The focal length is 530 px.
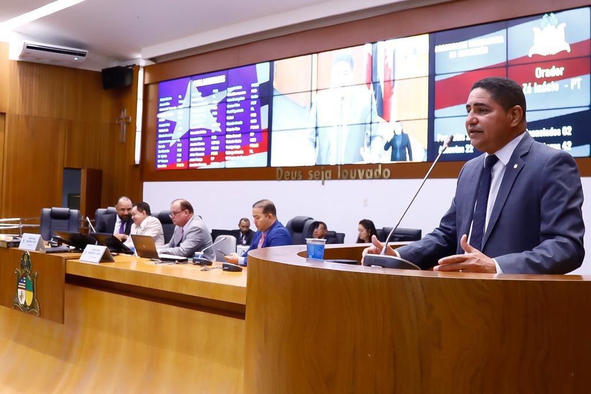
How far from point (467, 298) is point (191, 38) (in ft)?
30.8

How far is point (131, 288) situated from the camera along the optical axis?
282cm

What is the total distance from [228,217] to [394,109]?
137 inches

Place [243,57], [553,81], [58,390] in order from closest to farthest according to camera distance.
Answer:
1. [58,390]
2. [553,81]
3. [243,57]

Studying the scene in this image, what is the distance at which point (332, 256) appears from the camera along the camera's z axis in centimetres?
213

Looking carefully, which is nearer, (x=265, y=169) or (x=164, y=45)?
(x=265, y=169)

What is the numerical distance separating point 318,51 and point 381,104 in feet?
4.97

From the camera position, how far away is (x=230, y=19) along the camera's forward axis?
348 inches

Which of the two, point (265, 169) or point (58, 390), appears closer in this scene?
point (58, 390)

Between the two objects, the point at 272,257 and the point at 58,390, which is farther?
the point at 58,390

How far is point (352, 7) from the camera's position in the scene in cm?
754

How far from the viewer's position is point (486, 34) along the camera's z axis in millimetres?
6445

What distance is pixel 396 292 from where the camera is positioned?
1237 mm

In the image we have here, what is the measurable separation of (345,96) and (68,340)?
17.8ft

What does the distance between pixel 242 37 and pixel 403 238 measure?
4.79 m

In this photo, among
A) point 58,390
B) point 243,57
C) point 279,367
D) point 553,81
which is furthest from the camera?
point 243,57

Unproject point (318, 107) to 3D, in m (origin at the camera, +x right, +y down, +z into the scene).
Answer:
(0.34, -1.32, 7.88)

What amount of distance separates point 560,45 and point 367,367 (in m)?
5.75

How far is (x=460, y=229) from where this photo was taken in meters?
1.85

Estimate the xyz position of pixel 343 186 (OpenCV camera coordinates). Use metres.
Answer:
(0.68, -0.16, 7.62)

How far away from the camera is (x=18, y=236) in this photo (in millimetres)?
4340

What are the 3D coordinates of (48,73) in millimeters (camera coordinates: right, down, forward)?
(-5069, -2531, 10945)

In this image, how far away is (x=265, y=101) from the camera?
28.0ft
